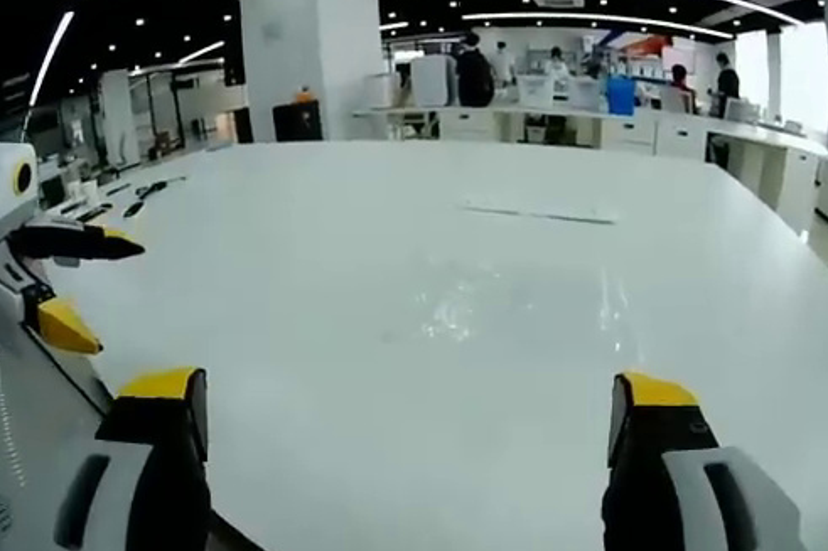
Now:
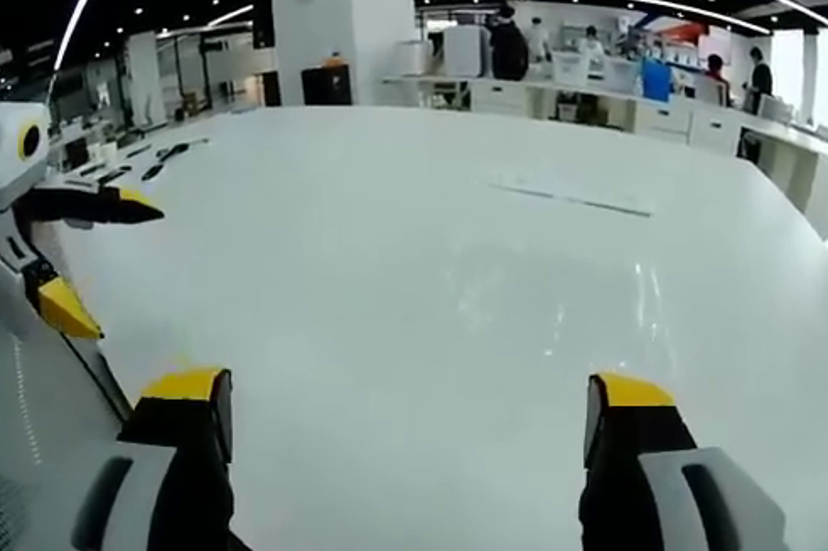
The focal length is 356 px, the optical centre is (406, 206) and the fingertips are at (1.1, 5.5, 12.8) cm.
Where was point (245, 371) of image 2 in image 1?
[225, 390]
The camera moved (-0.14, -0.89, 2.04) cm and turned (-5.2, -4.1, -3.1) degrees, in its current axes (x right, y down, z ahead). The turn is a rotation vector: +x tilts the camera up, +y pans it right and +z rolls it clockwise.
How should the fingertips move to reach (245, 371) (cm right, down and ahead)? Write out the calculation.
In image 1: (225, 390)
Lens distortion: too large to triangulate
Estimated depth ≈ 26.0 cm
Right of the camera ≈ -13.9 cm
Down from the camera ≈ 14.2 cm
From the fingertips = (right, down, depth) - fingertips = (-13.9, 14.2, 26.0) - (1.1, 5.5, 12.8) = (-15.0, 8.7, 13.2) cm
Between the fingers? no
